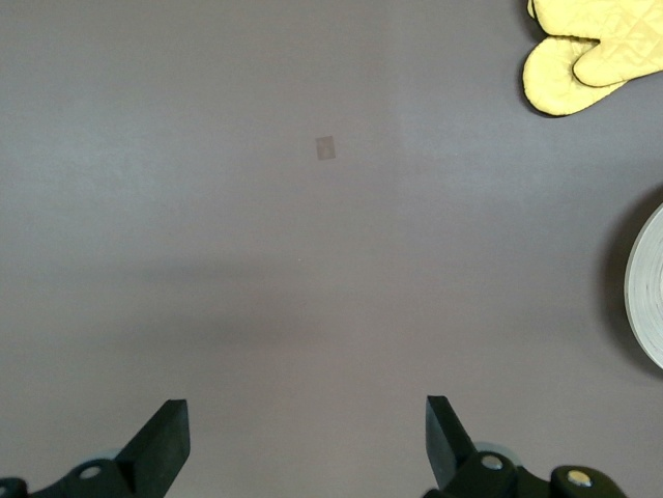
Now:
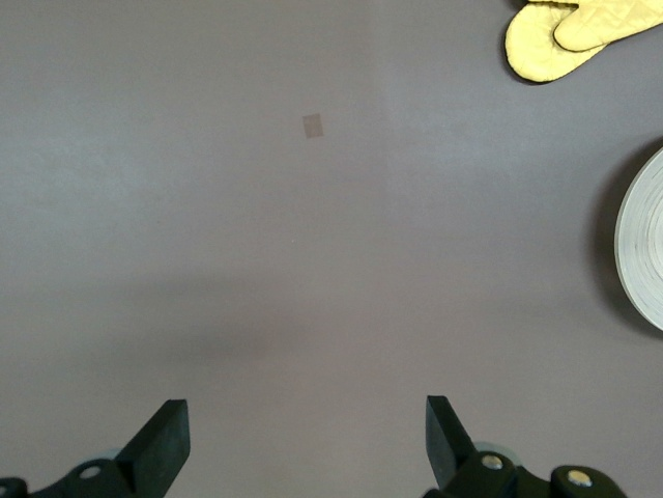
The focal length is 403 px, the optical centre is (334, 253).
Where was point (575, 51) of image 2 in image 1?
[594, 86]
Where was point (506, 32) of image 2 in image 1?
[524, 64]
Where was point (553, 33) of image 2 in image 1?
[573, 67]
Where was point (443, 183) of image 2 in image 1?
[453, 211]
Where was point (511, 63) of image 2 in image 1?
[528, 95]
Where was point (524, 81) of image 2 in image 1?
[540, 114]
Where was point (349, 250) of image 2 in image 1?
[355, 273]
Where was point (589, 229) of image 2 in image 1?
[600, 266]
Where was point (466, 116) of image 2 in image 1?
[479, 146]
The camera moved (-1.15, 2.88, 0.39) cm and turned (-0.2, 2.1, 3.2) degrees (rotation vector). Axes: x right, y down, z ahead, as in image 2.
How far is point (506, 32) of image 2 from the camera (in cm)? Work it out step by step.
Same point in image 1: (524, 64)
Lens distortion: small
Without the rotation = (524, 64) rotated by (0.2, -2.1, -3.2) degrees = (496, 56)
Disparity in y = 56 - 32 = 24 px
Pixels from centre = 56 - 253 = -197 px
Depth = (focal length × move down - pixels from centre × move ahead) / disparity = (403 × 2.88 - (-197) × 0.39) / 24 = (1160.64 - (-76.83)) / 24 = 1237.47 / 24 = 51.6 cm
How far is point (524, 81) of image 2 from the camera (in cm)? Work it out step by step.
Same point in image 1: (540, 114)
Lens distortion: small
Without the rotation = (540, 114) rotated by (0.2, -2.1, -3.2) degrees = (514, 104)
Disparity in y = 104 - 81 = 23 px
Pixels from centre = 104 - 253 = -149 px
Depth = (focal length × move down - pixels from centre × move ahead) / disparity = (403 × 2.88 - (-149) × 0.39) / 23 = (1160.64 - (-58.11)) / 23 = 1218.75 / 23 = 53.0 cm
